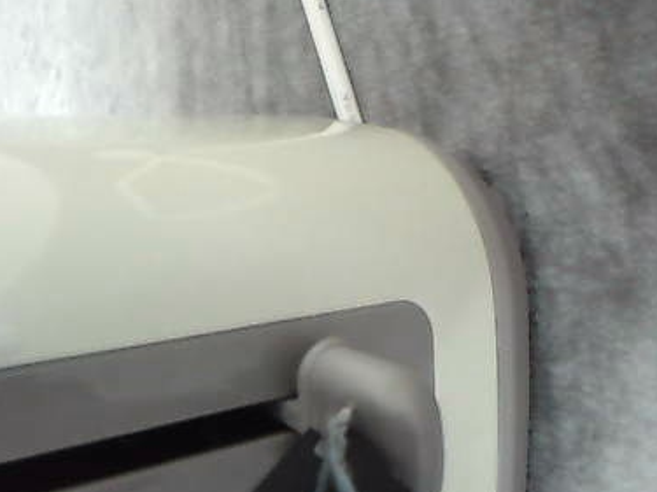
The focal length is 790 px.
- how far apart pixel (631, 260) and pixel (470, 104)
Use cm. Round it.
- ~6 cm.
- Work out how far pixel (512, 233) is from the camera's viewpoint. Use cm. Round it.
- ~19 cm.
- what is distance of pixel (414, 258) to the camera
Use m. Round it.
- ~0.16 m.
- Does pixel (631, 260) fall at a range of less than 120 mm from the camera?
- No.
